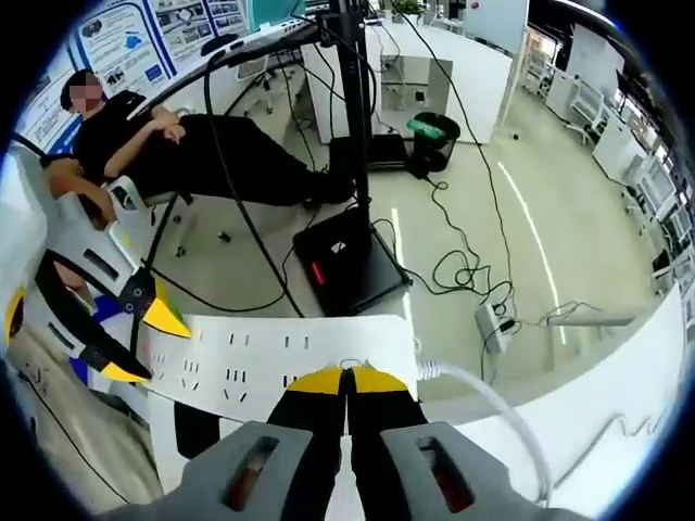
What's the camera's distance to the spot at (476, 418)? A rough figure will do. 4 inches.
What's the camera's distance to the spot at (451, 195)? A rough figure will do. 44 inches.
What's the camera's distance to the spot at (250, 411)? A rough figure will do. 4 inches.
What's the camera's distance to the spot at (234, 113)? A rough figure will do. 80 inches.
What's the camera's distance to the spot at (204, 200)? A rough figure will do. 53 inches.
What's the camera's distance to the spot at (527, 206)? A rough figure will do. 41 inches.
